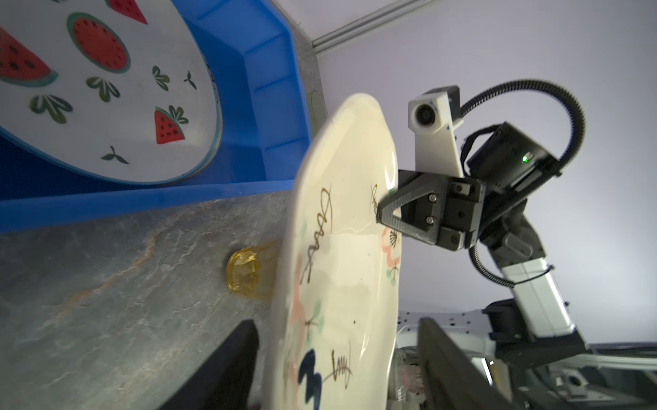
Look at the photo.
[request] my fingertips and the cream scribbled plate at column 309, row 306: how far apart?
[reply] 14 mm.
